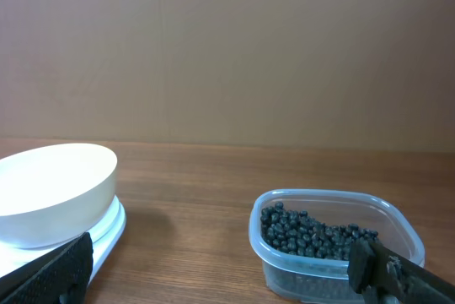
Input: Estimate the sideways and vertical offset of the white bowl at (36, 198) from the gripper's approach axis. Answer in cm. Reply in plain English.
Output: It's 25.9 cm to the left and 14.0 cm down in the gripper's frame.
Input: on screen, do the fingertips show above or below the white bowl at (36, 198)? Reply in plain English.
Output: In the image, the fingertips are below the white bowl at (36, 198).
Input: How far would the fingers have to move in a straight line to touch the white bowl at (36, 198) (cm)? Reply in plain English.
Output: 37.7 cm away.
